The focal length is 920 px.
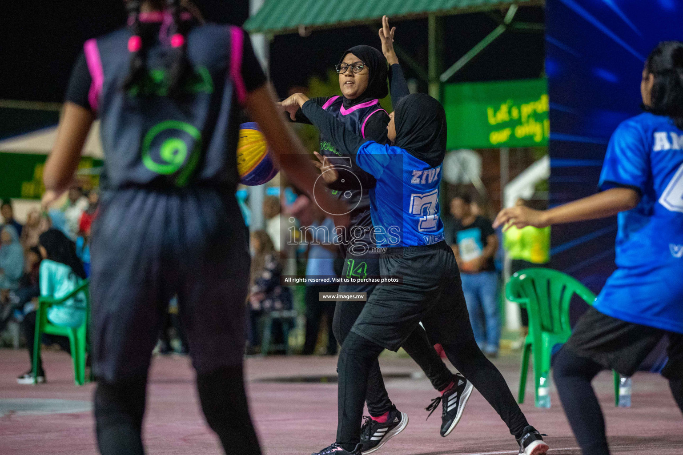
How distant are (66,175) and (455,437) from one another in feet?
12.3

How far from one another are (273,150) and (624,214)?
4.80 feet

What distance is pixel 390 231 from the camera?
4707 millimetres

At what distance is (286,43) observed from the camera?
1667 centimetres

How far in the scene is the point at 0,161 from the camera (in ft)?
58.3

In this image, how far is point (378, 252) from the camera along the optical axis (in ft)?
16.1

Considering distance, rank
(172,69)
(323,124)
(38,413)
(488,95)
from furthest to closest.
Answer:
(488,95) > (38,413) > (323,124) > (172,69)

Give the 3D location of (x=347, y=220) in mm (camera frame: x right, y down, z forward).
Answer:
(25, -27, 3553)

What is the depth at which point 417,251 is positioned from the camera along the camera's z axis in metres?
4.62

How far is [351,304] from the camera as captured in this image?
5.09 meters

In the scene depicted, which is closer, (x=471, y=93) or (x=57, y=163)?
(x=57, y=163)

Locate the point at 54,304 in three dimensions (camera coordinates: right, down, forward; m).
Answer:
(-2.90, 0.78, 9.31)

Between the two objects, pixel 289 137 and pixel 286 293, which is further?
pixel 286 293

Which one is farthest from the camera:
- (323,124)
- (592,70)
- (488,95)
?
(488,95)

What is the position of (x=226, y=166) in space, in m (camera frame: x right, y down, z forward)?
(-0.36, -0.19, 2.91)

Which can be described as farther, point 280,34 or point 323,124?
point 280,34

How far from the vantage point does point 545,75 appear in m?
10.5

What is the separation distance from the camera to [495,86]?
39.1 ft

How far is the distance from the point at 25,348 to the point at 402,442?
1110 centimetres

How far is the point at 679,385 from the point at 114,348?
2251mm

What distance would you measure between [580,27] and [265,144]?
6279 millimetres

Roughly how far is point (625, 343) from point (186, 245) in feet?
5.76

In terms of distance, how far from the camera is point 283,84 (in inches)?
820
